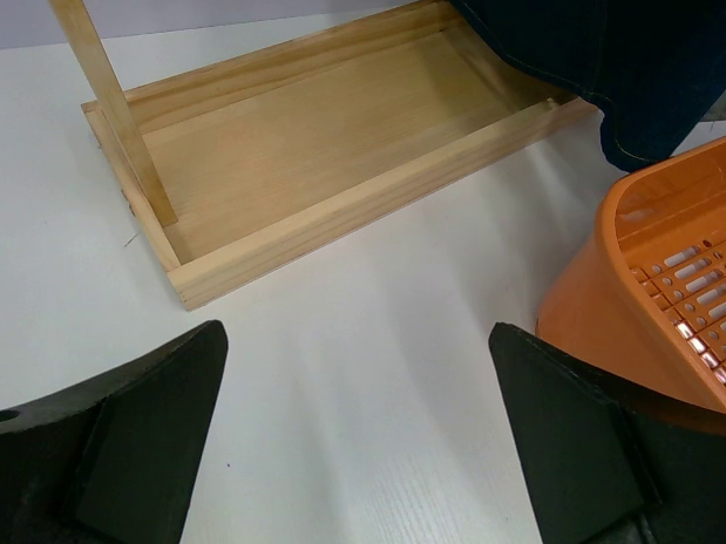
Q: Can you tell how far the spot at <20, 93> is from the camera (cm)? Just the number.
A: 50.3
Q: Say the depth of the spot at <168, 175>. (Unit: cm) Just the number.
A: 45.7
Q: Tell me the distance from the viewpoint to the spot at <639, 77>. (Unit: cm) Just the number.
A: 35.4
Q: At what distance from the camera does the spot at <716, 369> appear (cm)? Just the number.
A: 40.3
